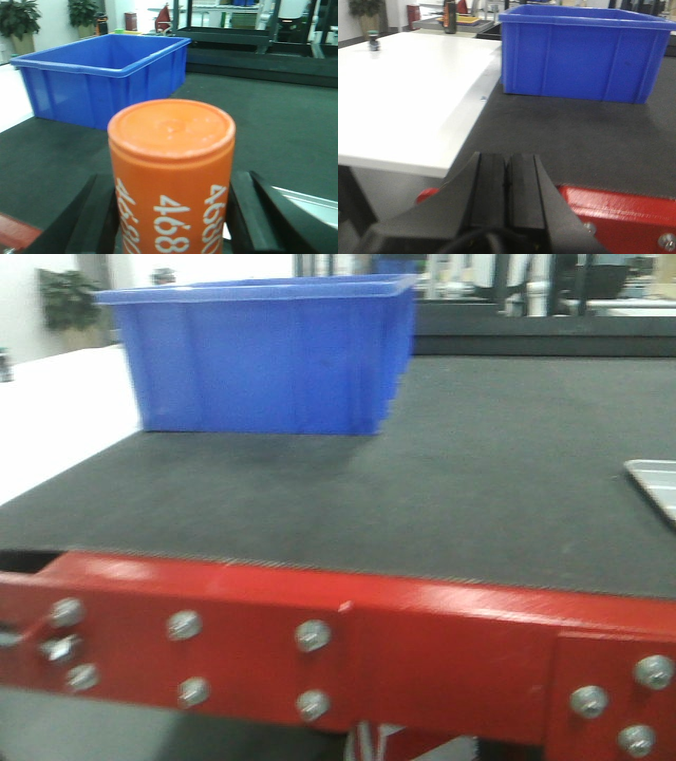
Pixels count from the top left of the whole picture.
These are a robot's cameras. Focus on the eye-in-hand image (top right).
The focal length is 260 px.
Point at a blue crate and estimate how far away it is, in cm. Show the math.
Pixel: (581, 53)
Endpoints: (501, 47), (661, 59)
Size in pixels = √((661 − 501)² + (59 − 47)²) = 160 px
Real size ≈ 31.9 cm
Distance = focal length × real size / size in pixels = 260 × 31.9 / 160 = 51.8 cm
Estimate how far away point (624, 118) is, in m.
0.50
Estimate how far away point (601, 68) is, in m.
0.54
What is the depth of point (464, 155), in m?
0.37
